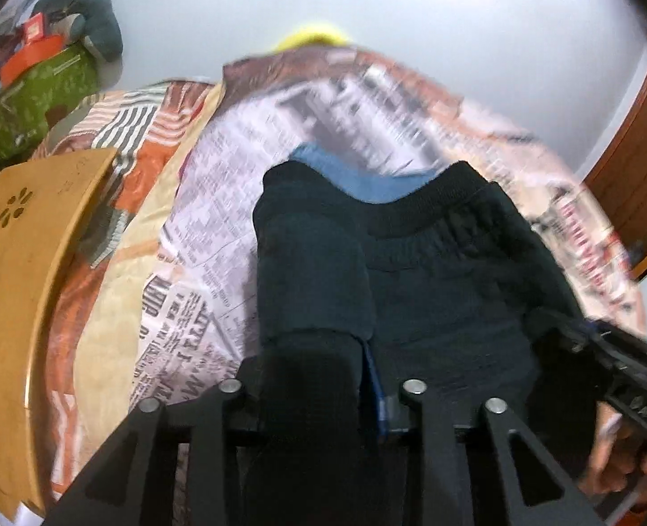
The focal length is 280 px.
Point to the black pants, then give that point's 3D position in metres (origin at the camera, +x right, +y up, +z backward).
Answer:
(447, 263), at (0.071, 0.000, -0.147)

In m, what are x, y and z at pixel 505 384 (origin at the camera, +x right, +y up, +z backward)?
(0.099, -0.066, -0.115)

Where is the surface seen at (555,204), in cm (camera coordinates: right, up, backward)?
(37.0, 9.4, -31.6)

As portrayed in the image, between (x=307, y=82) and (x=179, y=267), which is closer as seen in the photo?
(x=179, y=267)

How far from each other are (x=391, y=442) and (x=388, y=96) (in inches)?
14.12

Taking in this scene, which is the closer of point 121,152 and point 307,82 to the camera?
point 307,82

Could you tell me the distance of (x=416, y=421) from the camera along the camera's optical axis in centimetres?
6.1

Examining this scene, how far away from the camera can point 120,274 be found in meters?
0.179

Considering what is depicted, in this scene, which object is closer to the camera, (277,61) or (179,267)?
(179,267)

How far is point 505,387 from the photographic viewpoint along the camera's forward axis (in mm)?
114

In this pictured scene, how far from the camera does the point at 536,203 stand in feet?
1.030

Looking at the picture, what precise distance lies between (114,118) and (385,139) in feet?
1.719

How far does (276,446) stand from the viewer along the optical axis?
60 millimetres

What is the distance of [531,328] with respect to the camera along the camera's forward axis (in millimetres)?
123

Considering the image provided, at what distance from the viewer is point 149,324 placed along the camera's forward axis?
0.159m

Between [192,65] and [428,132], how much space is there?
109.6cm

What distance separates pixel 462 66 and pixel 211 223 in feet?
4.433

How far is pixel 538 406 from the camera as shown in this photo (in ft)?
0.333
